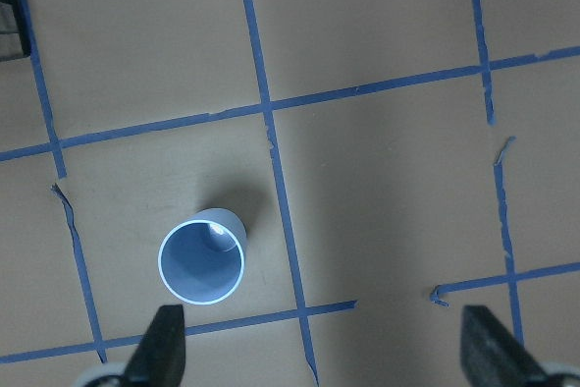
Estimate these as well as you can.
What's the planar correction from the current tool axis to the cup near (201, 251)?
Left: 107mm, down: 90mm.
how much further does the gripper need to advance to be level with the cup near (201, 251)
335mm.
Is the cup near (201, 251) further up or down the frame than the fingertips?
Up.
